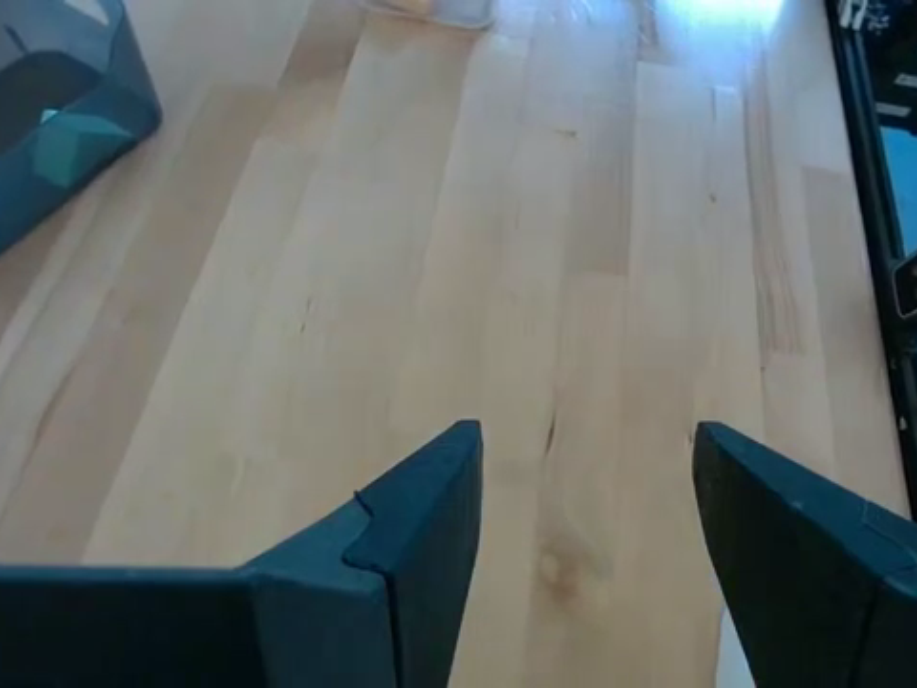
**Question:** What's the horizontal offset of the teal block at (83, 140) from the tool tip in this view?
(A) 30.3 cm to the left (B) 30.3 cm to the right
**Answer:** A

**Question:** How much do I need to move up or down, in my own frame, to center the gripper on the teal block at (83, 140)?
(A) 4.7 cm up (B) 4.7 cm down
**Answer:** A

**Question:** Along the viewing direction, how far away is the teal block at (83, 140)?
(A) 40.2 cm (B) 27.1 cm
**Answer:** A

